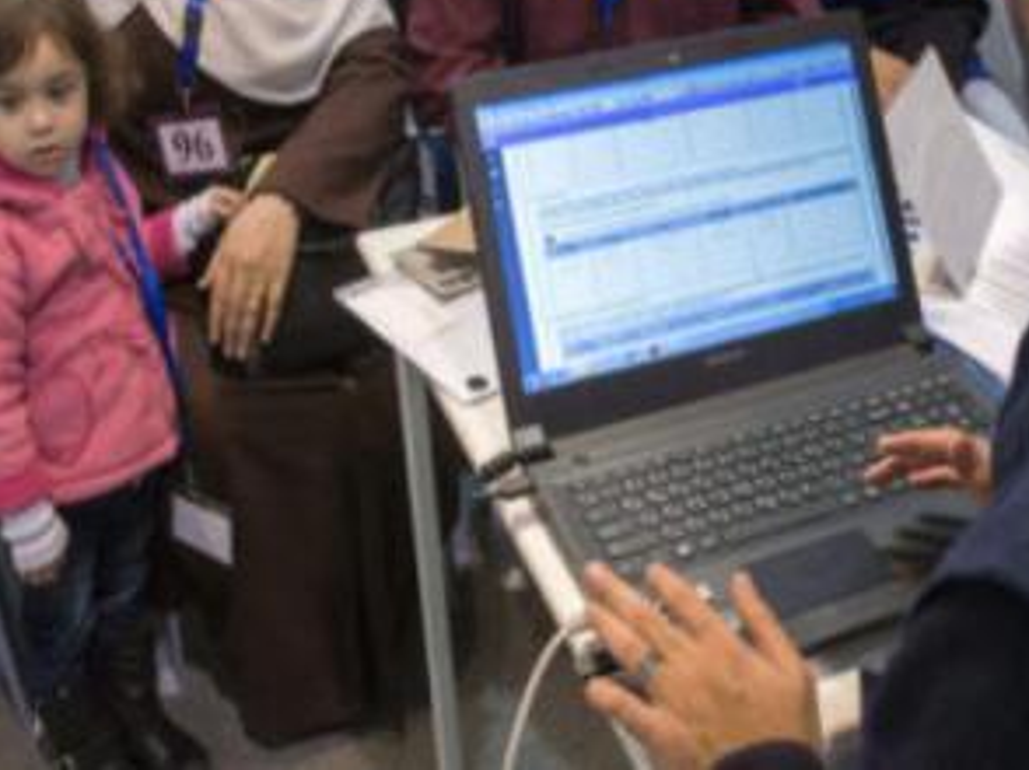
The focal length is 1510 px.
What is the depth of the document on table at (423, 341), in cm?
148.4
